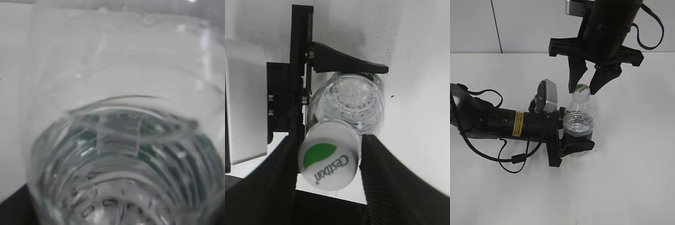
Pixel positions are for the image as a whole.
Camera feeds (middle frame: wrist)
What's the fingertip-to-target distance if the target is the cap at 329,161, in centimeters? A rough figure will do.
1
